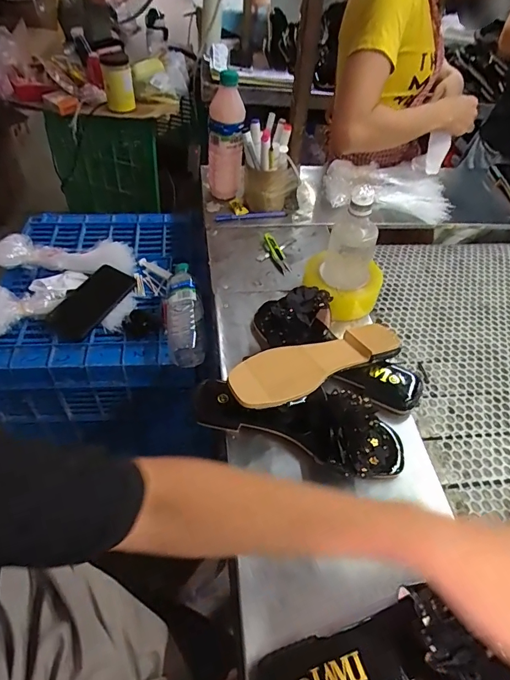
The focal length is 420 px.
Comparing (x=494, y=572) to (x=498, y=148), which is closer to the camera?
(x=494, y=572)

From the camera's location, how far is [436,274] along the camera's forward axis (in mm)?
827

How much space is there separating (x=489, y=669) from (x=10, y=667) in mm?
410

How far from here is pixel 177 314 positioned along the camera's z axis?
0.713 meters

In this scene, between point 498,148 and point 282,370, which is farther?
point 498,148

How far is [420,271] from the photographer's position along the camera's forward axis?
0.832 m

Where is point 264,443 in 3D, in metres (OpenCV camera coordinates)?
(0.012, 0.128, 0.517)

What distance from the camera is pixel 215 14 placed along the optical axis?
1.313m

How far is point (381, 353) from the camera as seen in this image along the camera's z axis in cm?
56.6

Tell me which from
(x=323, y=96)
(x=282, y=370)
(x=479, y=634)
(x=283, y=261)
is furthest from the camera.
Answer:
(x=323, y=96)

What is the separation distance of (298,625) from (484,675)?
0.156m

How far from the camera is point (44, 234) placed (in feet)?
3.139

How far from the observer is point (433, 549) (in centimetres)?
32.5

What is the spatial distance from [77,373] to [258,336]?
0.322 m

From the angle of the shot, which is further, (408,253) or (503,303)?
(408,253)

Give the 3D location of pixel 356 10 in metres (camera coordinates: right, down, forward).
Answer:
(0.183, -0.594, 0.754)

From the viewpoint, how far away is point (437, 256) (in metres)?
0.869

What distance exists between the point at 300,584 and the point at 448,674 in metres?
0.137

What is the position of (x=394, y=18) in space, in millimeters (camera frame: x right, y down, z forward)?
(240, -554, 721)

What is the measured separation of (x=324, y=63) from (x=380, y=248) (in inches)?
32.61

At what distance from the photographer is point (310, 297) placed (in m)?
0.607

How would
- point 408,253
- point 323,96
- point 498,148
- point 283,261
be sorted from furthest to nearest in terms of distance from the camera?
point 323,96, point 498,148, point 408,253, point 283,261

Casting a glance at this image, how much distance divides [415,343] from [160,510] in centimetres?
51.1
